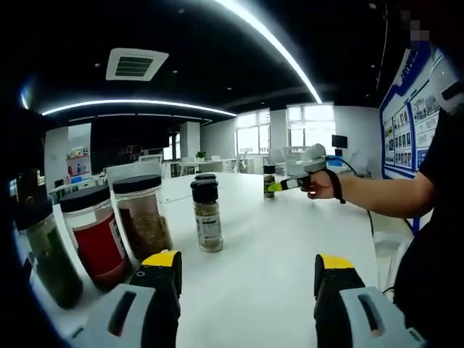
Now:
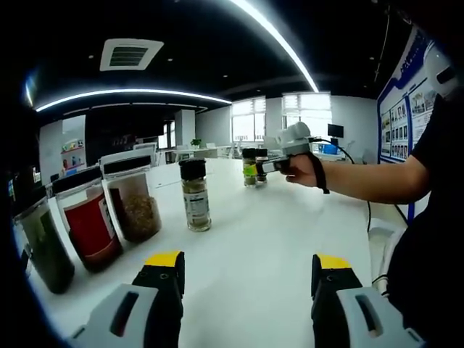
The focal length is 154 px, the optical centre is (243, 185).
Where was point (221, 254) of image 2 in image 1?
[235, 275]
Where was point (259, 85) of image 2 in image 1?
[263, 98]
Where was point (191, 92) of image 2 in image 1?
[196, 104]
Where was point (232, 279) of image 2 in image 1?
[247, 300]
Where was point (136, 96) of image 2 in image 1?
[142, 107]
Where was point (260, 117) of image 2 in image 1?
[265, 130]
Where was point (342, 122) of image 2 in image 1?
[346, 133]
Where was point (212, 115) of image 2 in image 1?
[216, 127]
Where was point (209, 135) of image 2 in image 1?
[214, 147]
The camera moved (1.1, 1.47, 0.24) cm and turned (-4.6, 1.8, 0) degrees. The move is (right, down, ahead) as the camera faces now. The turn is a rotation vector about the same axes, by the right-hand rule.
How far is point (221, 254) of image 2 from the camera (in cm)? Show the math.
Match in image 1: (235, 275)
Lens distortion: too large to triangulate
Depth by eye ≈ 17.2 cm
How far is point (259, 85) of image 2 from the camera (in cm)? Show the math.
Match in image 1: (263, 98)
Lens distortion: too large to triangulate
Depth by eye ≈ 381.9 cm
